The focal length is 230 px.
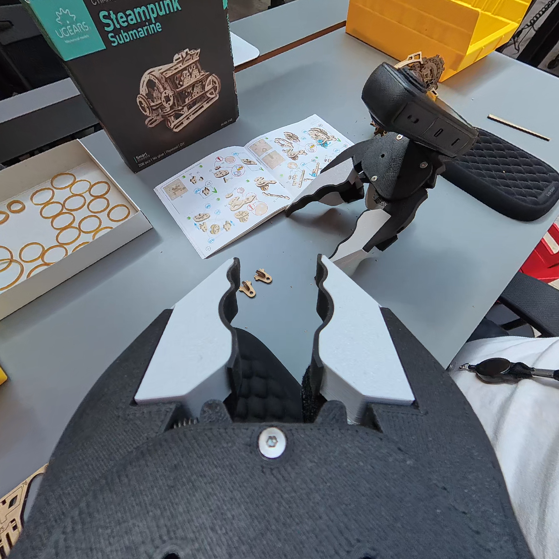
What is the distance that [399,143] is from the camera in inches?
8.86

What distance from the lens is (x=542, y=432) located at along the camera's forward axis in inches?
7.35

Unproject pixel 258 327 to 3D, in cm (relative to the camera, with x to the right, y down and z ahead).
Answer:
(-2.3, 5.3, 25.5)

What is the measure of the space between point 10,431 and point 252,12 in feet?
11.311

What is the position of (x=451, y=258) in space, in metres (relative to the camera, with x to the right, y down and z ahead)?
(0.220, -0.027, 0.300)

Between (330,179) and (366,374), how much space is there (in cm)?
25.0

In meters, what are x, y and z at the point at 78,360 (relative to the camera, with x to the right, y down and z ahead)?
(-0.202, 0.081, 0.235)

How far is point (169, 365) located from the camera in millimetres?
71

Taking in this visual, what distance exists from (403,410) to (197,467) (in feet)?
0.163

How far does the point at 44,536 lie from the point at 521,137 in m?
0.655

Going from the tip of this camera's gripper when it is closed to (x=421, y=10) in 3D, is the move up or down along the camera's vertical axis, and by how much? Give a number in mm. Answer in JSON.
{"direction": "up", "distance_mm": 471}

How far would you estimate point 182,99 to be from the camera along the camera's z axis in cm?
31.6

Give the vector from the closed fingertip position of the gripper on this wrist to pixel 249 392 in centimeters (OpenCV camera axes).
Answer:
(-2.6, 11.6, 5.9)

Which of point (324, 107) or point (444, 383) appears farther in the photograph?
point (324, 107)

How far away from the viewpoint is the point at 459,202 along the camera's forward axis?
33.9cm

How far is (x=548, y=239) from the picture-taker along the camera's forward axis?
1.042 meters

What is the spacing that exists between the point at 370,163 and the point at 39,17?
314 millimetres

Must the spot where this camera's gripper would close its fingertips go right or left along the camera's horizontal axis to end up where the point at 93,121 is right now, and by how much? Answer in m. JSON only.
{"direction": "left", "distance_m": 0.306}

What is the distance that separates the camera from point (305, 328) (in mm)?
257

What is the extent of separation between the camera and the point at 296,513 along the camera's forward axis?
0.041 m

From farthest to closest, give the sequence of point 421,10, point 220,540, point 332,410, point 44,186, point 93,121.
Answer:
point 421,10
point 93,121
point 44,186
point 332,410
point 220,540

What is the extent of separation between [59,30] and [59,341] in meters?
0.288

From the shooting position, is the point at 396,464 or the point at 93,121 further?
the point at 93,121

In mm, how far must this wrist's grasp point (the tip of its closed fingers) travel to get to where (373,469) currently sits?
120

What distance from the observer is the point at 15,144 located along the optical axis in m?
0.358

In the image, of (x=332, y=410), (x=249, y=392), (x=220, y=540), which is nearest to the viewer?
(x=220, y=540)

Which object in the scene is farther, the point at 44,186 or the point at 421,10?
the point at 421,10
